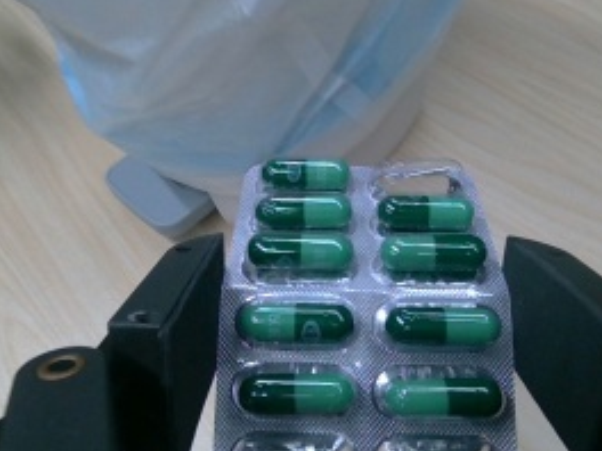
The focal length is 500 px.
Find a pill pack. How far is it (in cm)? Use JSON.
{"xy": [363, 335], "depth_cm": 8.3}
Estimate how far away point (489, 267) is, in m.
0.089
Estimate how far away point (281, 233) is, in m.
0.090
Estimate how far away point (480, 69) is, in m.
0.355
